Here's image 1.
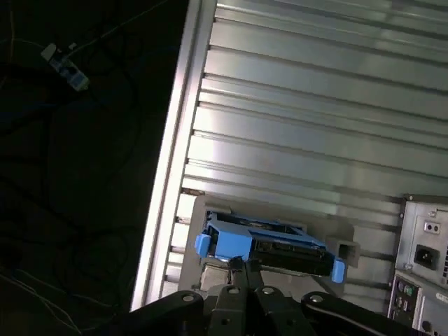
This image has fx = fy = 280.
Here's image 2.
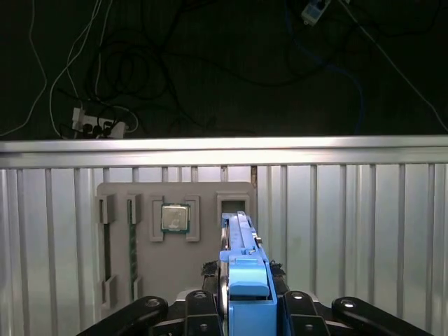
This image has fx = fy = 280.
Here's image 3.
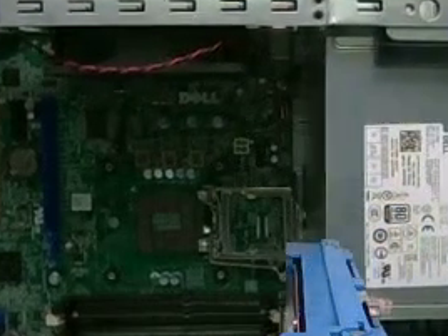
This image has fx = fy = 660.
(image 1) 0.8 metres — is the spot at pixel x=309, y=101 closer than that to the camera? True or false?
true
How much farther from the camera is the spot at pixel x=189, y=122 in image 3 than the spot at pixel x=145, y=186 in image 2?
0.080 metres
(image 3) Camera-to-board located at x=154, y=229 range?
0.453 metres
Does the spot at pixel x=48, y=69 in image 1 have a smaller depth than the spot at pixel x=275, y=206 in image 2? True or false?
false
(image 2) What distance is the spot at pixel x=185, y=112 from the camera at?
1.174 metres
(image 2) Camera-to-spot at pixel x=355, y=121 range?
1.177 metres
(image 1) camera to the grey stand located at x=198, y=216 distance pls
0.360 metres
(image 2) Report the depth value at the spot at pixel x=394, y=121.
1.177 metres
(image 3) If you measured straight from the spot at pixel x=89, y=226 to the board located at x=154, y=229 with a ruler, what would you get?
0.044 metres
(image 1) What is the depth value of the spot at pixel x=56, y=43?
1.153 metres
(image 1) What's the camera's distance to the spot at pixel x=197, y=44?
0.374 metres
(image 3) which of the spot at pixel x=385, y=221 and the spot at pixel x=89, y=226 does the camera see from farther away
the spot at pixel x=89, y=226
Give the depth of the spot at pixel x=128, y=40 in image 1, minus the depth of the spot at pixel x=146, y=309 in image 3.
0.727 metres
